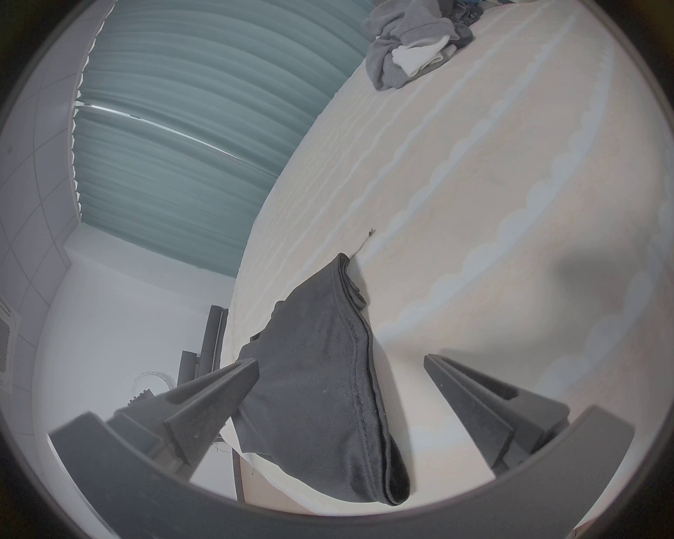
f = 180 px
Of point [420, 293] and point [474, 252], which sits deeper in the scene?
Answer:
point [420, 293]
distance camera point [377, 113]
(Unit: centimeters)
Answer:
25.7 cm
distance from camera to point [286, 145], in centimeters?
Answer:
126.9 cm
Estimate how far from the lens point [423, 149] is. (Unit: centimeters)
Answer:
15.0 cm
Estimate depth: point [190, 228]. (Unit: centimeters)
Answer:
166.5 cm
